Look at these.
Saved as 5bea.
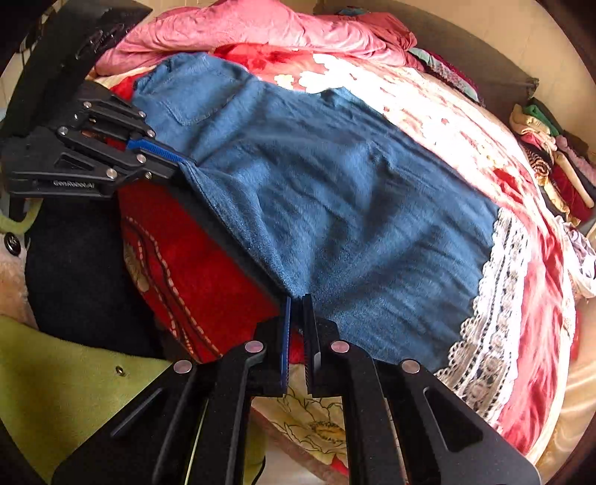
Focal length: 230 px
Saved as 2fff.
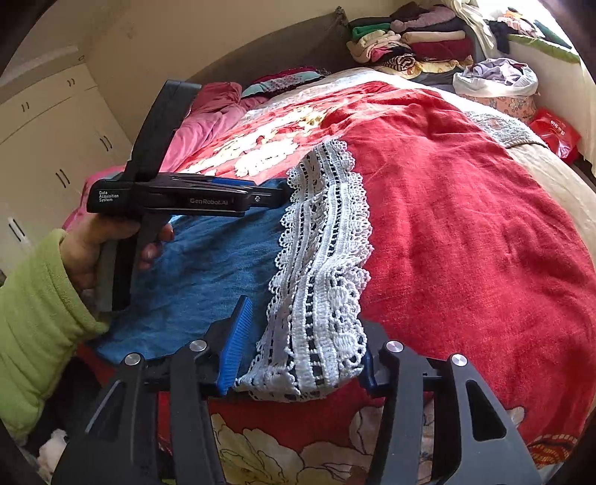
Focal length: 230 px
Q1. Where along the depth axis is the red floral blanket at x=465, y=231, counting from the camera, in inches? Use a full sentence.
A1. The red floral blanket at x=465, y=231 appears at a camera distance of 4.4 inches.

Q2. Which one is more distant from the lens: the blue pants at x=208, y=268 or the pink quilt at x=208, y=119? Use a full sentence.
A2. Of the blue pants at x=208, y=268 and the pink quilt at x=208, y=119, the more distant from the viewpoint is the pink quilt.

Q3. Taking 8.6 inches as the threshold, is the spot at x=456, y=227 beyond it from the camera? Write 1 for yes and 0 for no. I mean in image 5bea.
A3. 0

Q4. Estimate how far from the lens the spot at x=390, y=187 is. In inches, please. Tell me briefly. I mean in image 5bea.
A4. The depth at the spot at x=390, y=187 is 6.3 inches.

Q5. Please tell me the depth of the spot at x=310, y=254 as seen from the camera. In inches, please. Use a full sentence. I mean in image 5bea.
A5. The distance from the camera to the spot at x=310, y=254 is 5.4 inches.

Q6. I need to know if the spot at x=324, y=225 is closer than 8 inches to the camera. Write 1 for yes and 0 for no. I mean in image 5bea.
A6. 1

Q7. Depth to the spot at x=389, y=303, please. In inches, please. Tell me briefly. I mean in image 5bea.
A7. The depth of the spot at x=389, y=303 is 4.8 inches.

